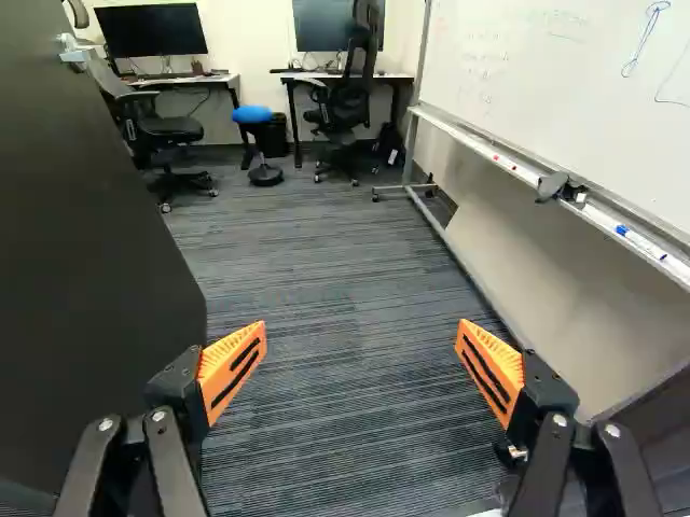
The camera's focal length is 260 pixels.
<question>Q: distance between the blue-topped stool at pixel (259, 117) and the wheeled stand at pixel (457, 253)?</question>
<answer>182.3cm.</answer>
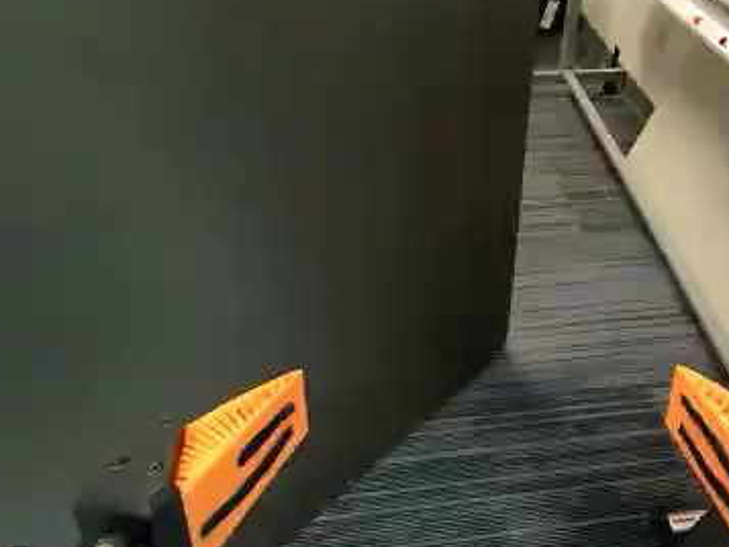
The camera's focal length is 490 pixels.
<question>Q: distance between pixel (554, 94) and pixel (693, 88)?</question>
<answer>87.9cm.</answer>
